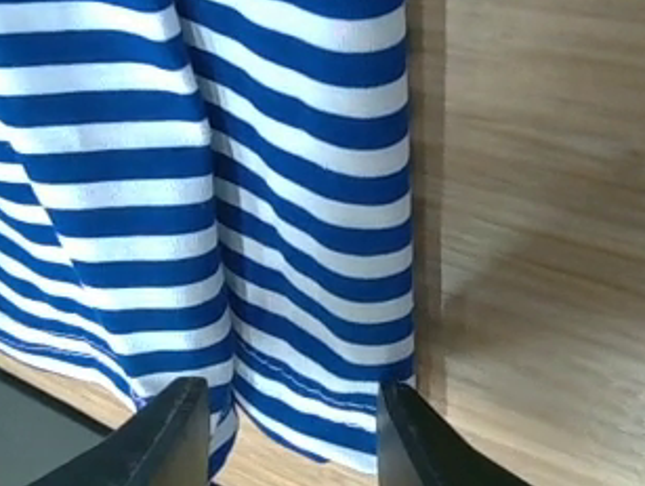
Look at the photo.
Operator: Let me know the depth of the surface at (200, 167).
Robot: Its depth is about 14.1 cm.
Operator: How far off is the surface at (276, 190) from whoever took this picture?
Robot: Around 13.4 cm.
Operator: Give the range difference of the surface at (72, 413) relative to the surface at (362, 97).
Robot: Roughly 15.6 cm farther from the camera.
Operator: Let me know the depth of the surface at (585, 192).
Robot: It's about 11.4 cm away.
